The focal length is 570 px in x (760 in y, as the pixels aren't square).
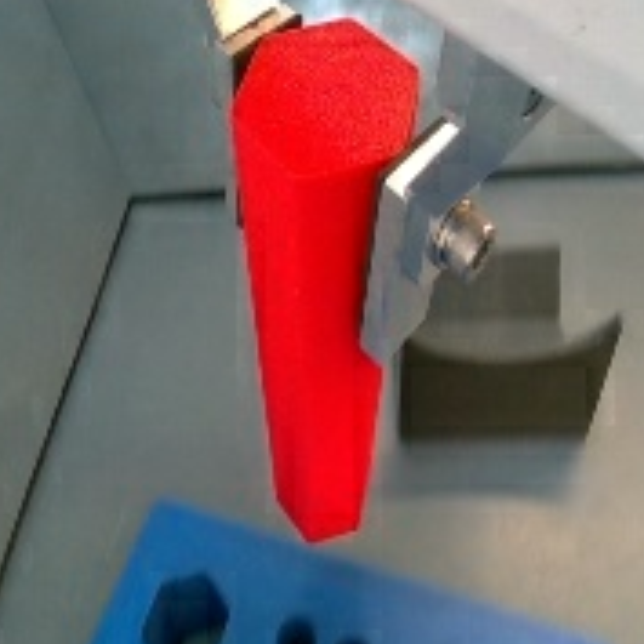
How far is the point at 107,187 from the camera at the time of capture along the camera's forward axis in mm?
534

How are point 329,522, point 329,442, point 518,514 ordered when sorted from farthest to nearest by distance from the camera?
point 518,514, point 329,522, point 329,442

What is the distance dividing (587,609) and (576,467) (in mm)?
72

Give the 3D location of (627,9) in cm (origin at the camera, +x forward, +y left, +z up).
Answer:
(7.2, -3.6, 2.8)

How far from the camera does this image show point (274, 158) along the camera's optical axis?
11.4 cm

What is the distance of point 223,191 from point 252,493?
0.27m

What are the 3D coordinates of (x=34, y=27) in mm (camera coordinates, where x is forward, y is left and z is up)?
(542, 277, 213)

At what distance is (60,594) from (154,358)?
6.03 inches

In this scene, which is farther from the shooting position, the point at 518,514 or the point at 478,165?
the point at 518,514

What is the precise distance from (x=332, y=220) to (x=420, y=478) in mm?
267

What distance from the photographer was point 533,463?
365mm

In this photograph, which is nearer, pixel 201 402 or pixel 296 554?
pixel 296 554

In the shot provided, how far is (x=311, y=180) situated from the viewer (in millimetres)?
113

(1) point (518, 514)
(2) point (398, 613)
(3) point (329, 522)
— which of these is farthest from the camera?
(1) point (518, 514)

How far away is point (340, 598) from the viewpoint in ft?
0.88

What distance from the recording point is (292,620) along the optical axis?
26.6 centimetres

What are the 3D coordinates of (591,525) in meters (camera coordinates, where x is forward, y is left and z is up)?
(0.338, -0.158, -0.090)

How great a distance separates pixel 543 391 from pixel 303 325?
253 millimetres

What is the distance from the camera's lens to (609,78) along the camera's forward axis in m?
0.07

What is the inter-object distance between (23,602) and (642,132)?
0.37 meters

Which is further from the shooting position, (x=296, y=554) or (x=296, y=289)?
(x=296, y=554)

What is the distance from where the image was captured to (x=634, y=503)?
0.34 m

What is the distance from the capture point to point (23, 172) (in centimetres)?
46.6
